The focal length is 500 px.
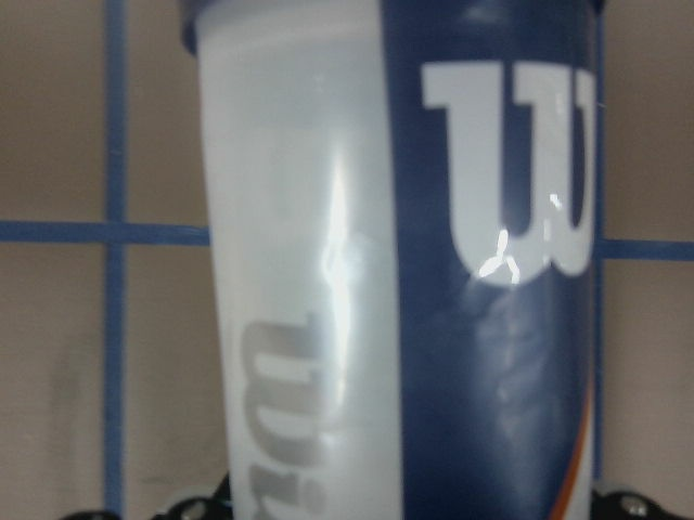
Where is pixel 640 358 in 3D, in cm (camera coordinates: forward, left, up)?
(25.5, -14.8, -4.9)

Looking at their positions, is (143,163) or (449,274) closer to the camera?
(449,274)

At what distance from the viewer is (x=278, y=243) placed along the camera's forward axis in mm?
88

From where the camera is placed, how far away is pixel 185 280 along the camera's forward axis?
0.242 m

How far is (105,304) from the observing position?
0.787 ft

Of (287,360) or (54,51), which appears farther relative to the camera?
(54,51)

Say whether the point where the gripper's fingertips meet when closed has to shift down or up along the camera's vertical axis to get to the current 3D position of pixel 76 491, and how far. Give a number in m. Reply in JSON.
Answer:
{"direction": "down", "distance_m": 0.052}

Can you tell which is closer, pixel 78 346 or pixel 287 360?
pixel 287 360

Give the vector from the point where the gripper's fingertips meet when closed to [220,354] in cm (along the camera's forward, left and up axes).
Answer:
(8.3, 7.4, 1.3)

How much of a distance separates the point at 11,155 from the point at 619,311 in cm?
30.6

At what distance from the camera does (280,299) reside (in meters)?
0.089

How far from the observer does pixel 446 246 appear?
8.7 cm

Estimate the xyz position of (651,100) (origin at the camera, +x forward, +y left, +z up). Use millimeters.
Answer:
(253, -153, 82)

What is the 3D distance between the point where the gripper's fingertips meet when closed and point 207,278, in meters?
0.125

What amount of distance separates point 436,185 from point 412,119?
0.039ft

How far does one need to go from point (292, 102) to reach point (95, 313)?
19.6 cm

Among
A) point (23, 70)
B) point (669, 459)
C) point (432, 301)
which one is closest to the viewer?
point (432, 301)

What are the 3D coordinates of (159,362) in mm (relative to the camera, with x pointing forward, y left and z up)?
(242, 90, -48)

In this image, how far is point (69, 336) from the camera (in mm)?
239

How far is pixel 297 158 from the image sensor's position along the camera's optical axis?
0.087m

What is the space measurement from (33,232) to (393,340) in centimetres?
21.9

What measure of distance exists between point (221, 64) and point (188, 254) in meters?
0.161

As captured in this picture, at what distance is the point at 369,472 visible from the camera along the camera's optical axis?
0.285ft

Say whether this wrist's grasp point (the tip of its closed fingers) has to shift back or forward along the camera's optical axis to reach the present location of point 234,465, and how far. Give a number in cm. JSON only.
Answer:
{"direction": "back", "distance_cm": 3.1}

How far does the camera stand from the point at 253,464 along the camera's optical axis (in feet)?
0.424

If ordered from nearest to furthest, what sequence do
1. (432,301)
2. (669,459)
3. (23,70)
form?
(432,301)
(23,70)
(669,459)
